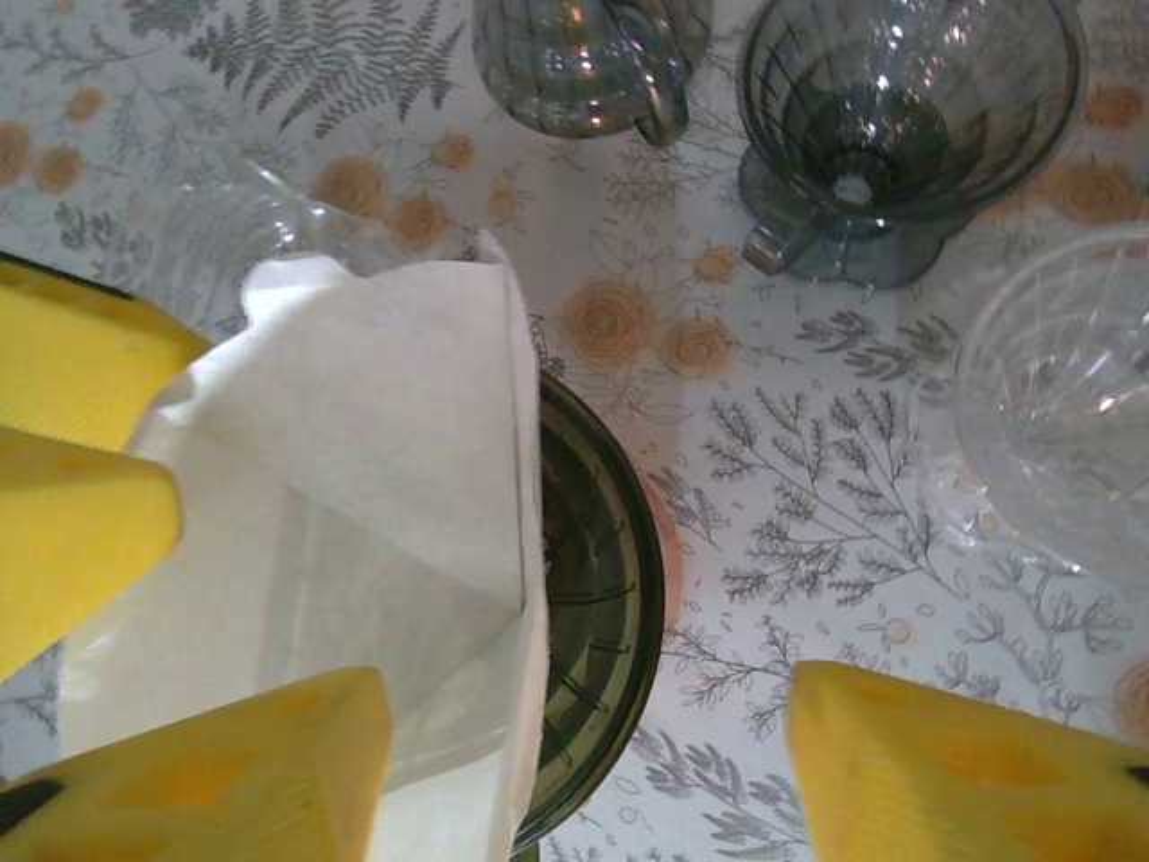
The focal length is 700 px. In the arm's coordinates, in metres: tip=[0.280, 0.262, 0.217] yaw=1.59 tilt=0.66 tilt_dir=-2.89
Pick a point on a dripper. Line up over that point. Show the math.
Dripper: at (604, 593)
Going straight down, the gripper lands at: (625, 660)
Error right in the image ≈ -0.005 m
Error up in the image ≈ 0.012 m
Image right, in the arm's axes = (cos(yaw), sin(yaw)) = (cos(1.59), sin(1.59)) = (-0.019, 1.000)
Image up, in the arm's axes = (-sin(yaw), cos(yaw)) = (-1.000, -0.019)
Move = error right * image right + error up * image up = -0.005 * (-0.019, 1.000) + 0.012 * (-1.000, -0.019) = (-0.012, -0.005) m
Goal = tip + move = (0.280, 0.262) + (-0.012, -0.005) = (0.268, 0.257) m
Distance to move = sqrt((-0.012)^2 + (-0.005)^2) = 0.013 m
Lined up before moving (within 0.02 m)? 0.013 < 0.02, so yes
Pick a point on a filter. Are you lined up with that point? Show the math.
Filter: at (358, 467)
Going straight down, the gripper lands at: (625, 660)
Error right in the image ≈ -0.041 m
Error up in the image ≈ 0.034 m
Image right, in the arm's axes = (cos(yaw), sin(yaw)) = (cos(1.59), sin(1.59)) = (-0.019, 1.000)
Image up, in the arm's axes = (-sin(yaw), cos(yaw)) = (-1.000, -0.019)
Move = error right * image right + error up * image up = -0.041 * (-0.019, 1.000) + 0.034 * (-1.000, -0.019) = (-0.033, -0.042) m
Goal = tip + move = (0.280, 0.262) + (-0.033, -0.042) = (0.247, 0.220) m
Distance to move = sqrt((-0.033)^2 + (-0.042)^2) = 0.053 m
Lined up (within 0.02 m)? 0.053 >= 0.02, so no
